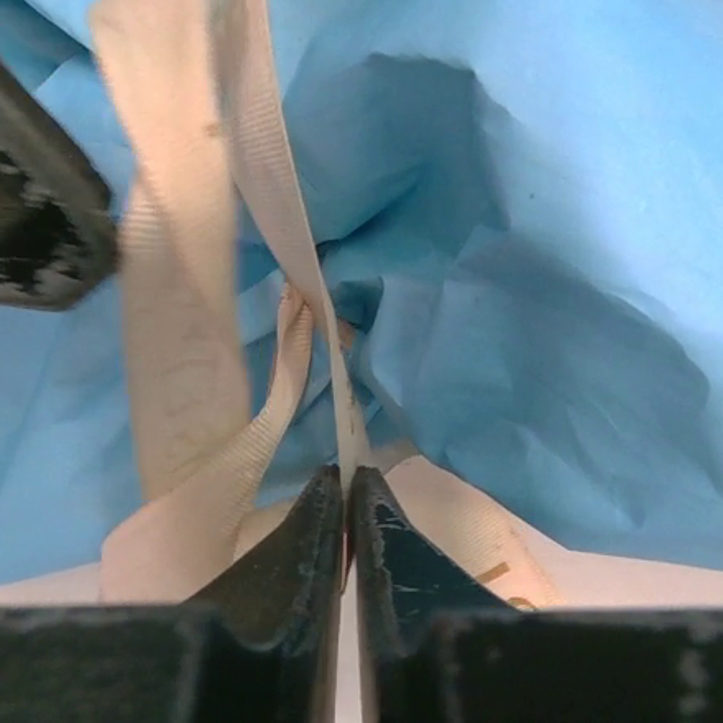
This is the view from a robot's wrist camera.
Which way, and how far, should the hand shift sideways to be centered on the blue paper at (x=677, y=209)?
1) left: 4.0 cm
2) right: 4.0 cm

2

